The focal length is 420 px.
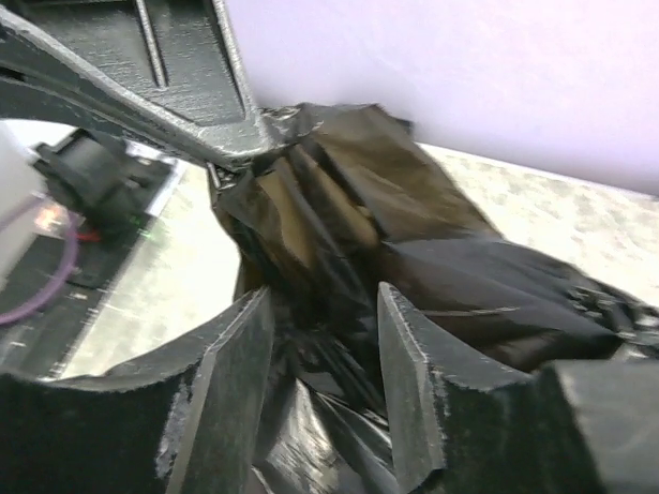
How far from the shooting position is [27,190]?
576mm

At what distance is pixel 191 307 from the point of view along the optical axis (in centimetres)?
49.8

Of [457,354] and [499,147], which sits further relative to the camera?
[499,147]

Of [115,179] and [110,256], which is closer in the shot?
[115,179]

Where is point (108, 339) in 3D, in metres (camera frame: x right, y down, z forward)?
(-0.248, 0.103, 0.477)

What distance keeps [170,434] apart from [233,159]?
73 millimetres

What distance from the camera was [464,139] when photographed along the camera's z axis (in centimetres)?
66.1

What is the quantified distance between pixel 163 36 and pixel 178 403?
0.359ft

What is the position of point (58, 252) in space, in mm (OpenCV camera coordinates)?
(-338, 7, 529)

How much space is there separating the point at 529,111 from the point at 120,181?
54.7 centimetres

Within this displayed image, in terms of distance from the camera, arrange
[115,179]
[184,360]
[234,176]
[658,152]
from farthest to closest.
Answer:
[658,152], [115,179], [234,176], [184,360]

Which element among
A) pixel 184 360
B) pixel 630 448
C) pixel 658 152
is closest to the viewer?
pixel 630 448

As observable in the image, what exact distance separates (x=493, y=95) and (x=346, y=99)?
0.722ft

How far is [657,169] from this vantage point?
606 millimetres

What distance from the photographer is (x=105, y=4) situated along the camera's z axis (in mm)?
129

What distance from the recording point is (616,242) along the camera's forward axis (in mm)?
556

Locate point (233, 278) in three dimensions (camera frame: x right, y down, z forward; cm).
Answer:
(-11.8, 3.8, 51.9)

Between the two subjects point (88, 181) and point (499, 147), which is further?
point (499, 147)

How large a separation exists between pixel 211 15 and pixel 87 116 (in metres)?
0.05

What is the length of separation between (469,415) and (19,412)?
4.4cm

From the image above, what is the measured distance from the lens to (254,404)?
11.6 cm

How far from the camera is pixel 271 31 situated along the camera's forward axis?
0.60m

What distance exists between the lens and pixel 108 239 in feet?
1.76
